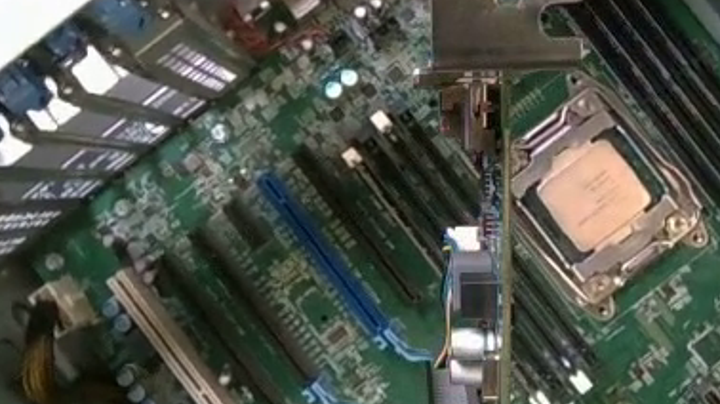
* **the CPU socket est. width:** 72 mm
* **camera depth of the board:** 346 mm
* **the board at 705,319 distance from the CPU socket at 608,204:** 71 mm
